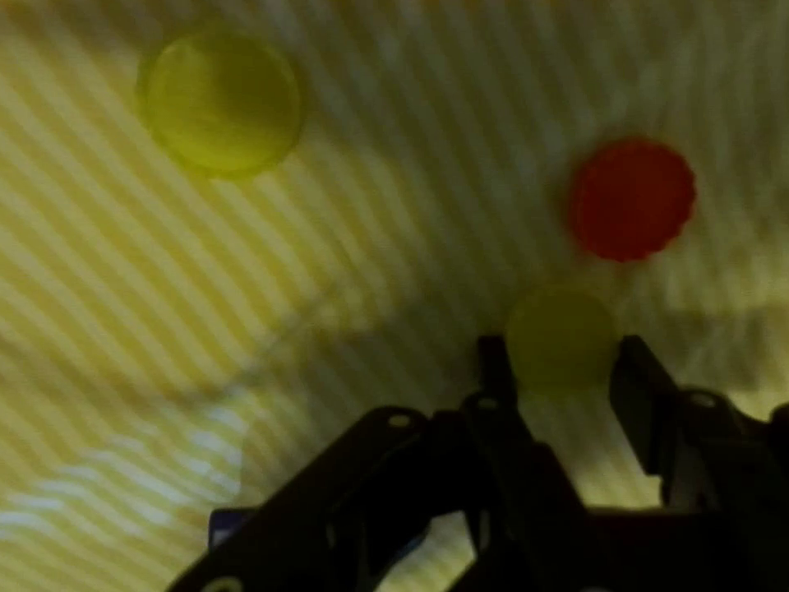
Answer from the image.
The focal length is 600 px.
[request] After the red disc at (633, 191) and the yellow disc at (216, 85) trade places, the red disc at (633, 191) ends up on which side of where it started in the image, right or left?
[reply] Left.
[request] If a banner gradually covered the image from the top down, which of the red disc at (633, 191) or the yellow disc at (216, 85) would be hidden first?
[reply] The yellow disc.
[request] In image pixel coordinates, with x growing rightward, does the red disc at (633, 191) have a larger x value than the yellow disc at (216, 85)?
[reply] Yes.
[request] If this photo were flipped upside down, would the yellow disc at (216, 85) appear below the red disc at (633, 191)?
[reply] Yes.
